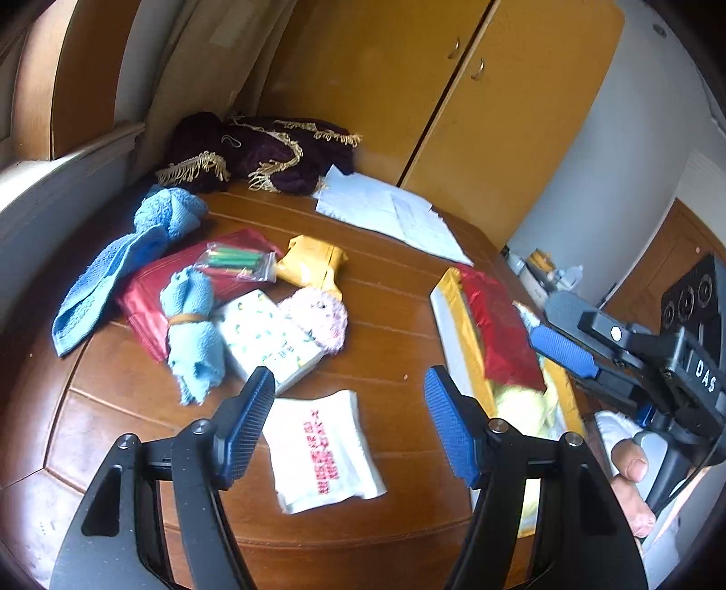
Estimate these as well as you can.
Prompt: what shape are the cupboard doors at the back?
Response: tall rectangles

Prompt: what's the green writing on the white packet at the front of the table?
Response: the writing is red, not green

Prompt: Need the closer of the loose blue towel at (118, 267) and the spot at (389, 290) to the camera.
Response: the loose blue towel

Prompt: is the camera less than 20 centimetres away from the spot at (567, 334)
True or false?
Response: true

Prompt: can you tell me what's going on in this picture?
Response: a hand-held gripper with blue pads is over a wooden table scattered with small towels, packets and a box, with dark tasselled fabric and cupboards behind.

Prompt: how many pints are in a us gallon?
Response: 8 pints

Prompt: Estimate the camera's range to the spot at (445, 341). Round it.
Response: 28 centimetres

